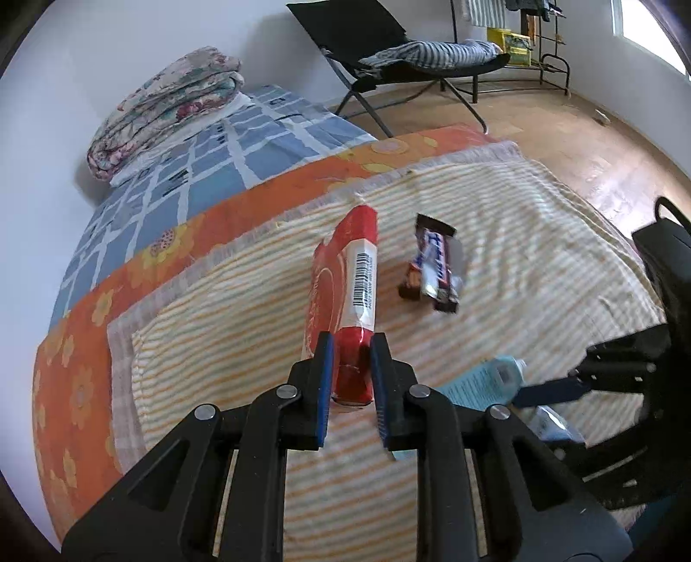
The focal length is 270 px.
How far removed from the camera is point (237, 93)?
820mm

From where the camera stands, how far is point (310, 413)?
71mm

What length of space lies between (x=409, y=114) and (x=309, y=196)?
1.225m

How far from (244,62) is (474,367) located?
1.660m

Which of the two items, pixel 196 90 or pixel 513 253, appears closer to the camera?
pixel 513 253

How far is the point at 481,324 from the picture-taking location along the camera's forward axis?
0.187 metres

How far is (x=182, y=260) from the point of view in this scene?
312 mm

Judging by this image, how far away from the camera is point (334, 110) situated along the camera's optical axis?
1344 millimetres

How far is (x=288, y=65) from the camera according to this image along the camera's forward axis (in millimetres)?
1163

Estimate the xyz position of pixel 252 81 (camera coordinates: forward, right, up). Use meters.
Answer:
(1.151, -0.533, 1.085)

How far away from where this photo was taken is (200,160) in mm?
598

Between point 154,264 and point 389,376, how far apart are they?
1.263ft

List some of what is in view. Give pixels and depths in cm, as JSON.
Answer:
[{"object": "red carton", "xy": [345, 276], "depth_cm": 14.9}, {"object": "striped blanket", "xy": [518, 215], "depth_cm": 24.8}]

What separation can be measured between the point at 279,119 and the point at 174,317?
1.966 ft

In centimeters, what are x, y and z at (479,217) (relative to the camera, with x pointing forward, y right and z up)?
(25.4, 14.0, 5.9)

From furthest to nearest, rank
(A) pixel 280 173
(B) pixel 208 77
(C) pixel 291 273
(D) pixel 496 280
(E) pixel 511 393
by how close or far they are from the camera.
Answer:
(B) pixel 208 77
(A) pixel 280 173
(C) pixel 291 273
(D) pixel 496 280
(E) pixel 511 393

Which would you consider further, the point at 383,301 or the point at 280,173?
the point at 280,173

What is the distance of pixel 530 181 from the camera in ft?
0.934
